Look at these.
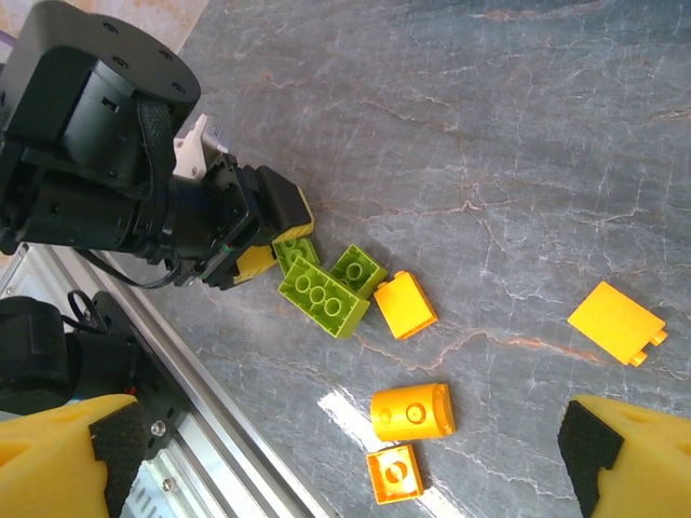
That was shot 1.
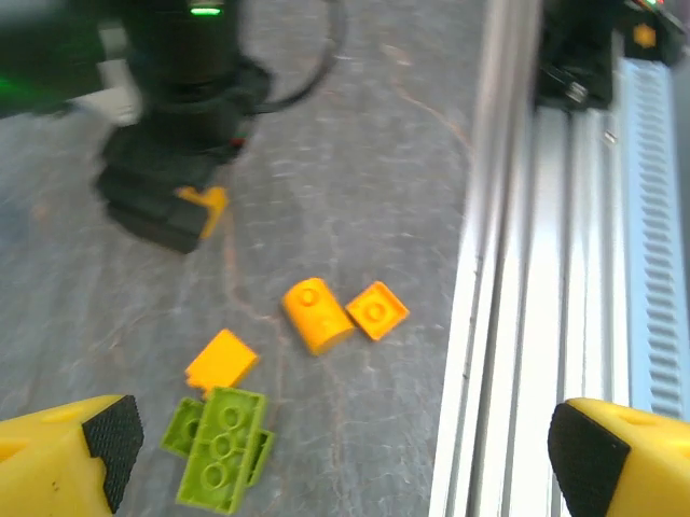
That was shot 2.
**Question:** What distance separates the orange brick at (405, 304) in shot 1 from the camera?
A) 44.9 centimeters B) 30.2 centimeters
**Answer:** B) 30.2 centimeters

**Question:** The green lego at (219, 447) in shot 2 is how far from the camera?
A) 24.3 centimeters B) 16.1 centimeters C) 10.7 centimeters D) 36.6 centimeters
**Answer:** A) 24.3 centimeters

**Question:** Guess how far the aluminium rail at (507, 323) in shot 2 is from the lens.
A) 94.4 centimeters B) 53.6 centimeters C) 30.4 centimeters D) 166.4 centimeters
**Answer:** C) 30.4 centimeters

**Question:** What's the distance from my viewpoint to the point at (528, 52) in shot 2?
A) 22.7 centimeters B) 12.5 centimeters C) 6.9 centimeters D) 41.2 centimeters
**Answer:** D) 41.2 centimeters

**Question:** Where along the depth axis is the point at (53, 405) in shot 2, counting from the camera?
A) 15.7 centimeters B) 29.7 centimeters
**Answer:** B) 29.7 centimeters

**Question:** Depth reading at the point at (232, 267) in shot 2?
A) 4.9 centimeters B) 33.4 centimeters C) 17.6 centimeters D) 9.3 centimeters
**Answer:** B) 33.4 centimeters

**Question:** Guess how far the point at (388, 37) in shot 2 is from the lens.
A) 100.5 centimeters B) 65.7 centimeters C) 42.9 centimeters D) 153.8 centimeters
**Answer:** C) 42.9 centimeters

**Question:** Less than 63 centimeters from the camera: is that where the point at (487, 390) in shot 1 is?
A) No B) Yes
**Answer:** B) Yes

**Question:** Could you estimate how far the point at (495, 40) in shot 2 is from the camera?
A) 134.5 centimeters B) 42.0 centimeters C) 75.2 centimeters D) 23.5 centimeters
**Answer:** B) 42.0 centimeters

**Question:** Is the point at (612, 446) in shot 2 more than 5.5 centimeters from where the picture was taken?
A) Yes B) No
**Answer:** A) Yes

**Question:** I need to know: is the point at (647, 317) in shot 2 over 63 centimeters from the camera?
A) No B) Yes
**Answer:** A) No

